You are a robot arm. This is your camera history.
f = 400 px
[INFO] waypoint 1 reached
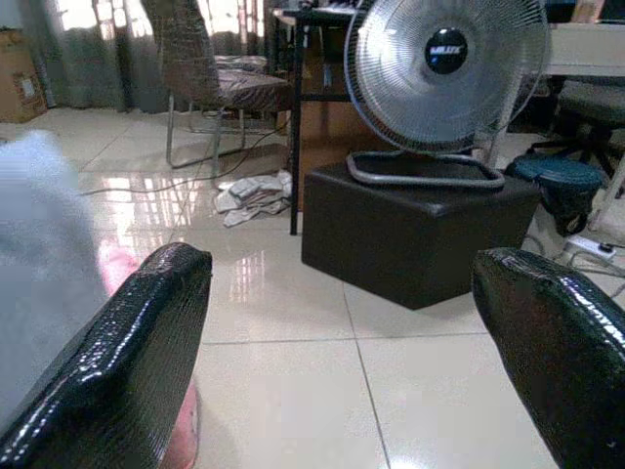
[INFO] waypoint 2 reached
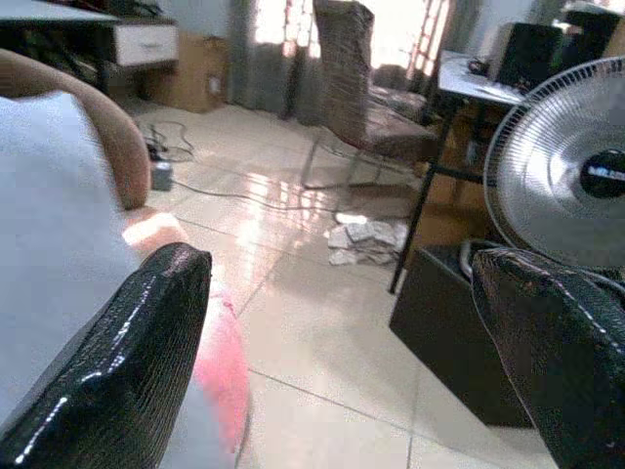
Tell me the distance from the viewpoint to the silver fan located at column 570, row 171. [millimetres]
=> 835 mm
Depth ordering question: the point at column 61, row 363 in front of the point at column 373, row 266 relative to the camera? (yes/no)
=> yes
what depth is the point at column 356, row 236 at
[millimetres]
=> 1485 mm
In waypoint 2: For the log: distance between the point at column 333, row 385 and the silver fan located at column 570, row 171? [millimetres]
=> 733 mm
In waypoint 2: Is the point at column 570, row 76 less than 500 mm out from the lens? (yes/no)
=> no
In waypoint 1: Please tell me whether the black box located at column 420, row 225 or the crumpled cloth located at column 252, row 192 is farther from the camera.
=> the crumpled cloth
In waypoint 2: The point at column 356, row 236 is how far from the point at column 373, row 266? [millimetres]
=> 125 mm
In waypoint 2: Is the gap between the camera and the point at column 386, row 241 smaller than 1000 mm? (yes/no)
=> no
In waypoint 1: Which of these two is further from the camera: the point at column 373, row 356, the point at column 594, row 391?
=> the point at column 373, row 356
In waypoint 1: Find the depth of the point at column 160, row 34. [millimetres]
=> 1457 mm
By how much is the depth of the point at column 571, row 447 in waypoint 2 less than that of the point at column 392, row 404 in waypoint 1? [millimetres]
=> 764 mm
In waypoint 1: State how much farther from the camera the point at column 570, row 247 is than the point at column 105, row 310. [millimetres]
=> 1255 mm
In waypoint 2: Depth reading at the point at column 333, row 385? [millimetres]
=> 1016 mm
